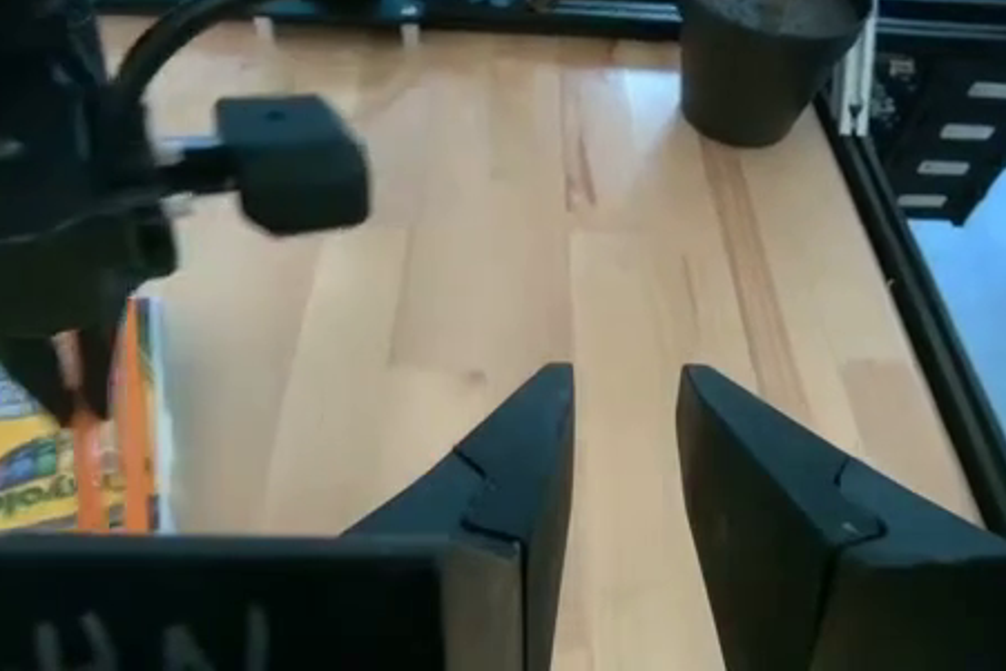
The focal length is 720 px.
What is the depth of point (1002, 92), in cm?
59.7
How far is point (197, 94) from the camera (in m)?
0.485
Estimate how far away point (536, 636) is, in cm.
7.3
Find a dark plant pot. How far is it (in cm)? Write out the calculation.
Pixel: (757, 65)
Opposite edges: (681, 43), (853, 43)
Size in pixels = 853 - 681 = 172 px
Physical size ~ 10.4 cm
Distance from the camera = focal length * physical size / size in pixels = 720 * 10.4 / 172 = 43.5 cm
